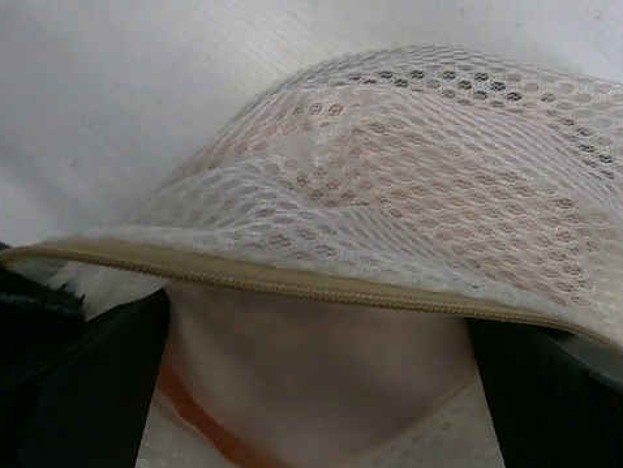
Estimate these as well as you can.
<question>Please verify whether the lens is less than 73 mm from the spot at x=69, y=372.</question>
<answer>no</answer>
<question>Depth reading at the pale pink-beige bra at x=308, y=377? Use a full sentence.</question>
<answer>The z-distance from the camera to the pale pink-beige bra at x=308, y=377 is 141 mm.</answer>
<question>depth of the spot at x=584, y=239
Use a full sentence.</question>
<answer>The z-distance from the camera to the spot at x=584, y=239 is 129 mm.</answer>
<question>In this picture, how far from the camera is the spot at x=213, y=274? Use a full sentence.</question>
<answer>In this image, the depth of the spot at x=213, y=274 is roughly 97 mm.</answer>
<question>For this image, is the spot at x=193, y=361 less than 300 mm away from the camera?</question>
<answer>yes</answer>
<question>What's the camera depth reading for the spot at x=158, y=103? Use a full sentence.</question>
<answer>In camera coordinates, the spot at x=158, y=103 has a depth of 206 mm.</answer>
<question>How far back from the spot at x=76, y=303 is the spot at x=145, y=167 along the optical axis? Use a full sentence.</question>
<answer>Taking the spot at x=76, y=303 as the reference, the spot at x=145, y=167 is farther away by 93 mm.</answer>
